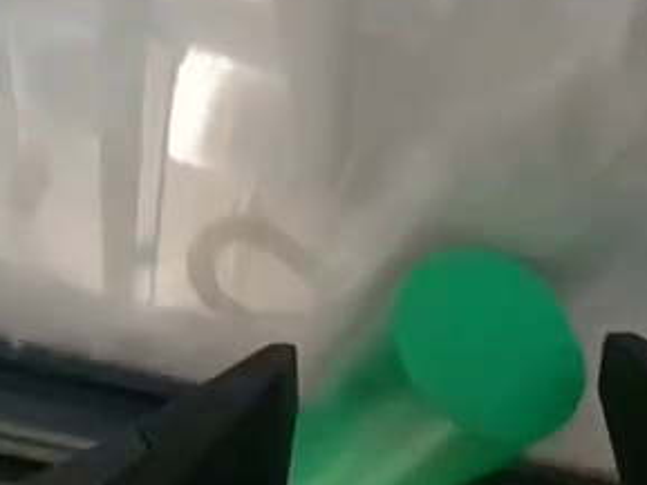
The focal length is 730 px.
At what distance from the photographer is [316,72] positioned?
0.300 feet

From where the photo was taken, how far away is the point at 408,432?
10.7cm

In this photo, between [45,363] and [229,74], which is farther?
[45,363]

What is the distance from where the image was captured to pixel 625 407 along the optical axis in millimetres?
100

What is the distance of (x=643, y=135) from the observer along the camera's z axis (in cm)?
9.0

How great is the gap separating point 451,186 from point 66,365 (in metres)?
0.109

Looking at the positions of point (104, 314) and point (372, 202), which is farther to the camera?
point (104, 314)

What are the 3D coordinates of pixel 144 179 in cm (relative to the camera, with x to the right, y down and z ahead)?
(-2.7, -1.0, 11.4)

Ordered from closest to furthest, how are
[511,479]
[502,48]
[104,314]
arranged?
[502,48]
[104,314]
[511,479]

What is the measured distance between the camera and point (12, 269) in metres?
0.143

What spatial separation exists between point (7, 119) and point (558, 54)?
0.077 m

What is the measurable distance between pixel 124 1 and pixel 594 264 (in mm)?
78

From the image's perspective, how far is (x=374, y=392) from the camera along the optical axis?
112 millimetres

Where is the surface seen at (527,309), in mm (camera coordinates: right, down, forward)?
(31, 10, 108)

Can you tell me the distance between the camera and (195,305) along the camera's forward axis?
0.467ft

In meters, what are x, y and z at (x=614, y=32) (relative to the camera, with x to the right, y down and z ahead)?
(0.033, -0.024, 0.079)

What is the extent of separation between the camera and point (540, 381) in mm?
103

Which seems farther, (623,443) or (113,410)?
(113,410)

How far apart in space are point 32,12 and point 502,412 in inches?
3.18

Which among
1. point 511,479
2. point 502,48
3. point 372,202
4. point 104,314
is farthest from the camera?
point 511,479

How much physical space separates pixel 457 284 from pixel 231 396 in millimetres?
42

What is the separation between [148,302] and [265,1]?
0.078 metres

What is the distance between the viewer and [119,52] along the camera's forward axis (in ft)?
0.310
